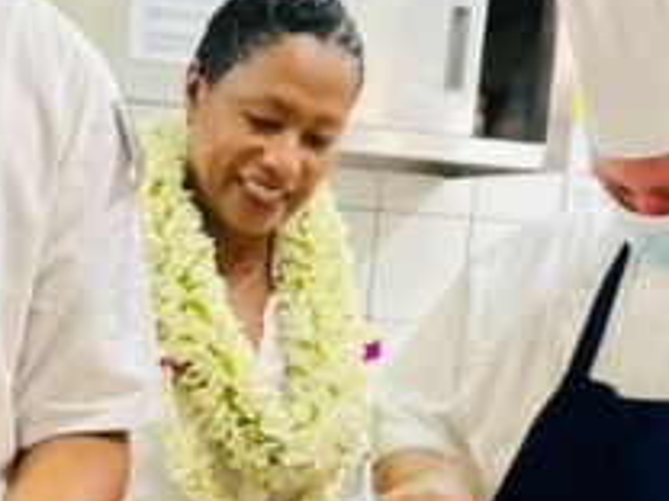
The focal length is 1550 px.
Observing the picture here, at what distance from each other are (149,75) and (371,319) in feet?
2.50

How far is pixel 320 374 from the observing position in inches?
76.3

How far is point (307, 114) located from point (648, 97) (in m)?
0.60

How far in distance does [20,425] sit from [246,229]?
28.0 inches

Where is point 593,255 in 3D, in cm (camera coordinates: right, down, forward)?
(26, 1, 161)

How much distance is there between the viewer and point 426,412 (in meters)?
1.64

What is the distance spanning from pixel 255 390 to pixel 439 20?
111 cm

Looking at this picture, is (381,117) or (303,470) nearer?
(303,470)

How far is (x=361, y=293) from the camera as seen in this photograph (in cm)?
305

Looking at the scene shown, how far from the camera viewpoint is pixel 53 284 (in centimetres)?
129

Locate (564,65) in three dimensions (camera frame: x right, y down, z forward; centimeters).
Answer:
(42, -33, 286)

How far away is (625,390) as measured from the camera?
1.51m

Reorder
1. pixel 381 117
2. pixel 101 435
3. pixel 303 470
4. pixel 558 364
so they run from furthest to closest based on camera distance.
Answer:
pixel 381 117 > pixel 303 470 > pixel 558 364 > pixel 101 435

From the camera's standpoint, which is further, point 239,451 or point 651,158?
point 239,451

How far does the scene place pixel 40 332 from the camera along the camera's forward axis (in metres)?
1.29

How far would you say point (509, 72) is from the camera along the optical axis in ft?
9.74

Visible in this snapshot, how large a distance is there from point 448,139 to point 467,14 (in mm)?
223

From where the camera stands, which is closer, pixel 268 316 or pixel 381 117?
pixel 268 316

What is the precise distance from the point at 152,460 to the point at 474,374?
456 mm

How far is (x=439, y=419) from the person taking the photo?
1633 millimetres

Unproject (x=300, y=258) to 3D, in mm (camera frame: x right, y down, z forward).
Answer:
(-45, 11, 2020)

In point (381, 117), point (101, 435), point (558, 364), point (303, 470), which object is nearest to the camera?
point (101, 435)

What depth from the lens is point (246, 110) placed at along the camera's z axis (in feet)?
6.34
